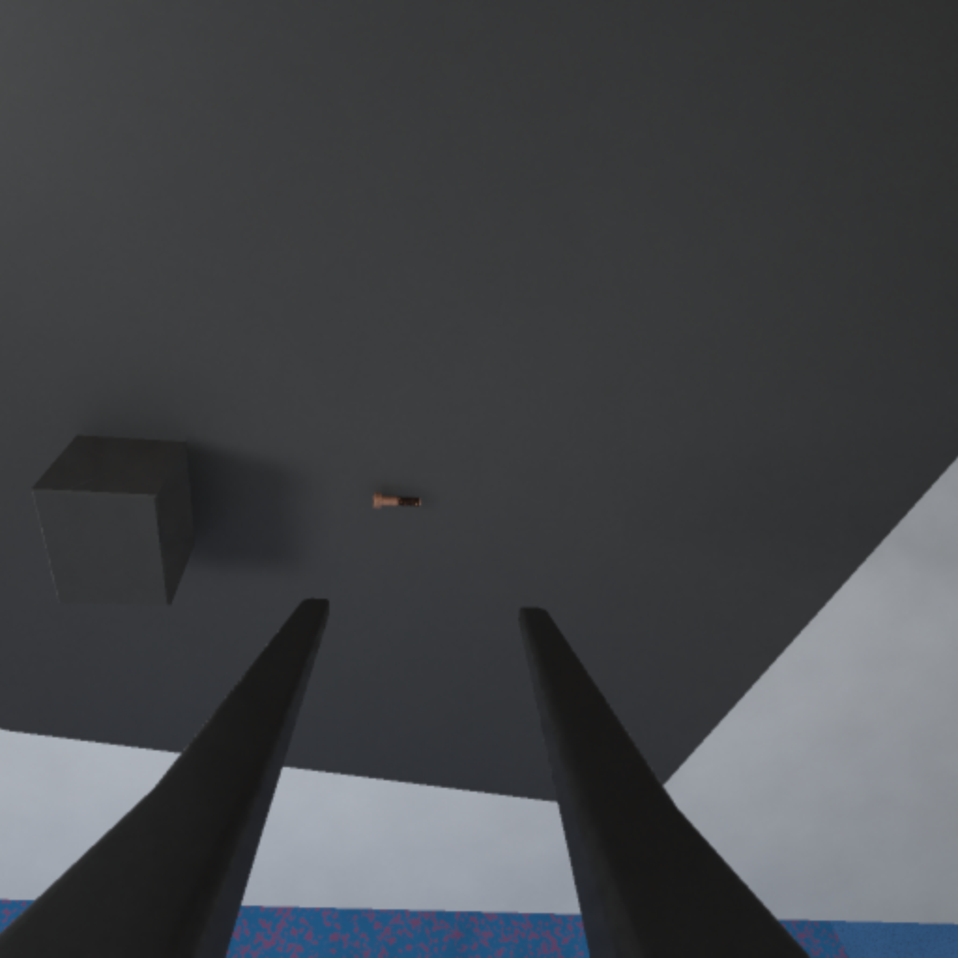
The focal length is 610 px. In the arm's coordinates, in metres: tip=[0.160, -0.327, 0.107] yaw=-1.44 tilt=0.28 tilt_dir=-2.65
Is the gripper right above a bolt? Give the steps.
Bolt: at (393, 500)
Spot straight below the gripper: (405, 415)
Error right in the image ≈ -0.005 m
Error up in the image ≈ -0.035 m
Image right, in the arm's axes = (cos(yaw), sin(yaw)) = (cos(-1.44), sin(-1.44)) = (0.130, -0.991)
Image up, in the arm's axes = (-sin(yaw), cos(yaw)) = (0.991, 0.130)
Move = error right · image right + error up · image up = -0.005 · (0.130, -0.991) + (-0.035) · (0.991, 0.130) = (-0.035, 0.000) m
Target = tip + move = (0.160, -0.327) + (-0.035, 0.000) = (0.125, -0.327) m
Length of the move = √((-0.035)² + 0.000²) = 0.035 m
Lined up (within 0.02 m)? 0.035 ≥ 0.02, so no
